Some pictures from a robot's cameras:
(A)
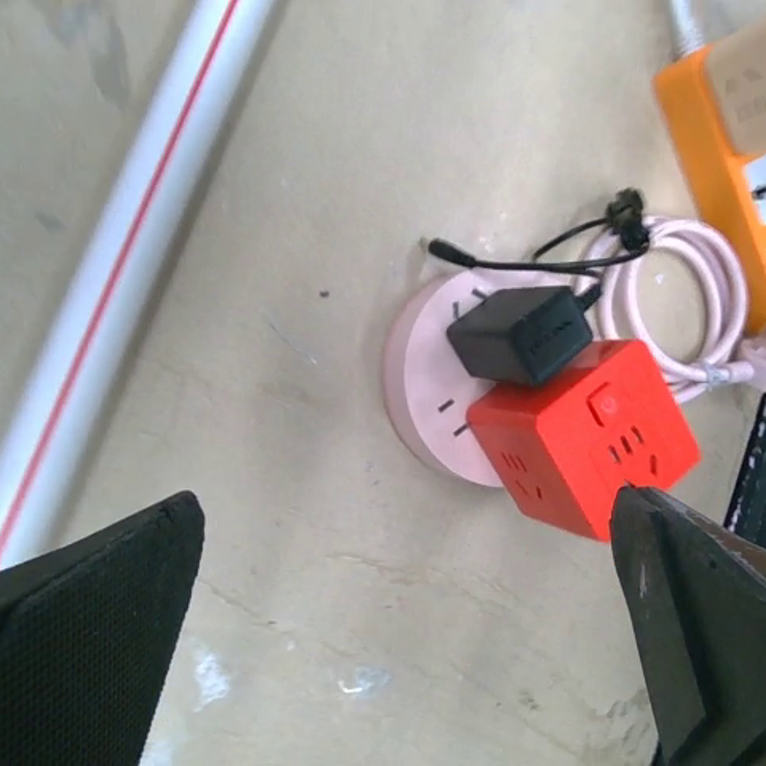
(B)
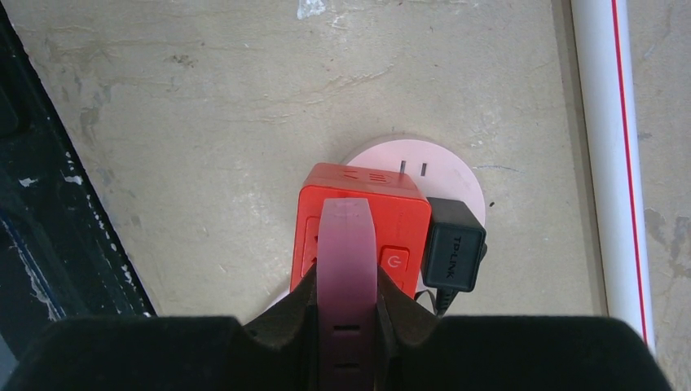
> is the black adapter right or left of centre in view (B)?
right
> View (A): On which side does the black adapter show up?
right
